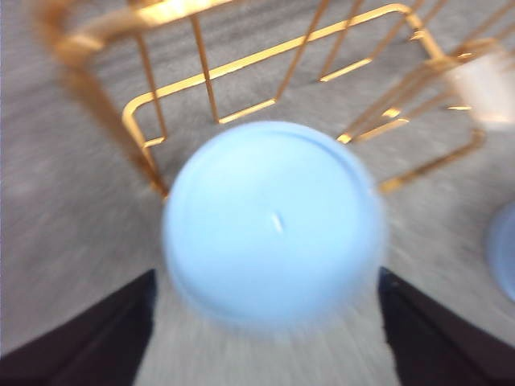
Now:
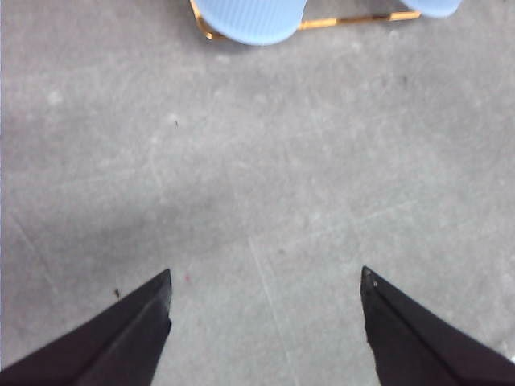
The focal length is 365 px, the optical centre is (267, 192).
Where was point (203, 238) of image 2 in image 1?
out of view
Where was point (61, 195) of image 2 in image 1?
out of view
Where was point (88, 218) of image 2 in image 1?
out of view
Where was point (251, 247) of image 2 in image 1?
out of view
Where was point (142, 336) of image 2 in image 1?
on the gripper
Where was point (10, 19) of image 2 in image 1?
out of view
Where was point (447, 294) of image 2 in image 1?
out of view
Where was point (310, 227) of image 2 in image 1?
out of view
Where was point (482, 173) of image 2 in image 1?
out of view
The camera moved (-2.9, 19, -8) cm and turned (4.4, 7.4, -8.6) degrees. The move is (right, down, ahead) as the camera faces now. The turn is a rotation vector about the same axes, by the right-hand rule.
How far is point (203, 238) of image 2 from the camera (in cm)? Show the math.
Match in image 1: out of view, so can't triangulate
Depth: about 25.9 cm
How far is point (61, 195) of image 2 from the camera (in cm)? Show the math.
Match in image 1: out of view, so can't triangulate
Depth: about 24.0 cm
